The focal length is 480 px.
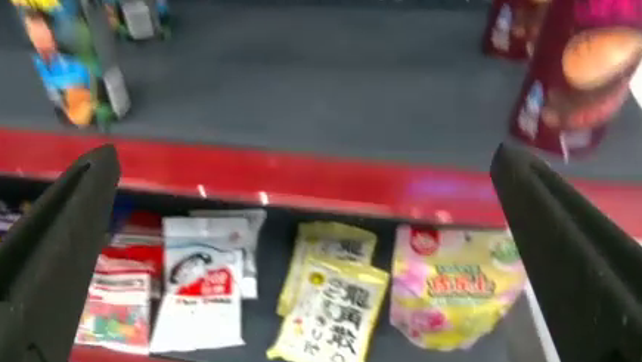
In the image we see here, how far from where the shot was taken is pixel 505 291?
649 millimetres

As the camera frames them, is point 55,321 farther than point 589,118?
No

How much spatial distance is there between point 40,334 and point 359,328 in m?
0.676

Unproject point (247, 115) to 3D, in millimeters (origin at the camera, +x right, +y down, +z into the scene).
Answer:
(-65, -56, 419)

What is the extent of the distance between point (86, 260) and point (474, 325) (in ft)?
2.211

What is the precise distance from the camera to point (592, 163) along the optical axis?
14.76 inches

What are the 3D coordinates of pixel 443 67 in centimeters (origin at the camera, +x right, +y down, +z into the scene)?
(11.8, -11.1, 48.9)

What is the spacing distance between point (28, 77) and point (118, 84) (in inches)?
6.76

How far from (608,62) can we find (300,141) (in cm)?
21.1

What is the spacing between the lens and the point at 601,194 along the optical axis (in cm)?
36.7

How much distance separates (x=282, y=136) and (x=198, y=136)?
0.070 m

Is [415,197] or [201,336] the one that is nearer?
[415,197]

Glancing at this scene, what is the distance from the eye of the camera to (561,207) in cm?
10.6

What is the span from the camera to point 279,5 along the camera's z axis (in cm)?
61.4

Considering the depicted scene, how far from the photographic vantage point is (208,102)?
1.431 ft

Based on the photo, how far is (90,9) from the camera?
342 millimetres

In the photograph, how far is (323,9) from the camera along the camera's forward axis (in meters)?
0.600

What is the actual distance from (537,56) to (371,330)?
482 millimetres

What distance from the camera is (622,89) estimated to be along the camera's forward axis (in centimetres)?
34.3

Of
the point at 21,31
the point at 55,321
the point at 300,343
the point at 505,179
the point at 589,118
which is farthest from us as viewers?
the point at 300,343

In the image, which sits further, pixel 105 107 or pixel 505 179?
pixel 105 107

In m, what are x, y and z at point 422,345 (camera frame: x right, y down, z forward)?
(0.145, 0.237, 0.722)

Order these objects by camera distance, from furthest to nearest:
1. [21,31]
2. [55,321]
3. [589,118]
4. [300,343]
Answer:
[300,343] > [21,31] > [589,118] > [55,321]
